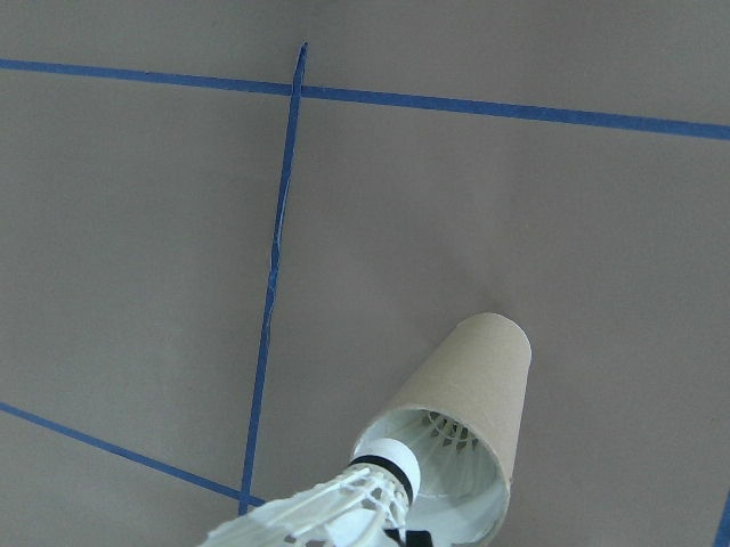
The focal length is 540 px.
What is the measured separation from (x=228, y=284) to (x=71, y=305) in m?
0.20

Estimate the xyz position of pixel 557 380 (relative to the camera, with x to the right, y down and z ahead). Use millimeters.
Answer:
(152, 76, 424)

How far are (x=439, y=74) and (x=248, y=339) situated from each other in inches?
11.51

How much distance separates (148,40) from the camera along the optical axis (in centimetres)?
51.8

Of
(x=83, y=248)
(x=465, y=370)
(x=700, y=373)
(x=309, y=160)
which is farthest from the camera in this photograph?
(x=83, y=248)

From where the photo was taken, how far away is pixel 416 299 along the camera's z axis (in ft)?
1.49

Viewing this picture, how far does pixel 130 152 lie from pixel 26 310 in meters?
0.23

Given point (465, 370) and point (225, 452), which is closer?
point (465, 370)

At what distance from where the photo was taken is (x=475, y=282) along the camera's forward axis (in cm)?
43.8

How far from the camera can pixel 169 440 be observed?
1.842ft

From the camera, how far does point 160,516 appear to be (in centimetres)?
57.5

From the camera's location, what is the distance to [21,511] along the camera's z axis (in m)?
0.65

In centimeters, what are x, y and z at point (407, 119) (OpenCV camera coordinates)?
(3.6, -13.6, 44.2)

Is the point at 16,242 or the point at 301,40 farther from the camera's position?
the point at 16,242

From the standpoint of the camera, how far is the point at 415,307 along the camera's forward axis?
1.497ft

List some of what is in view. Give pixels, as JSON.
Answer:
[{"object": "bucket", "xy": [473, 393]}, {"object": "badminton ball", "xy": [348, 504]}]

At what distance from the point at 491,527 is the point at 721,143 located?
31.0 centimetres

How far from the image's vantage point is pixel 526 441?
0.44m
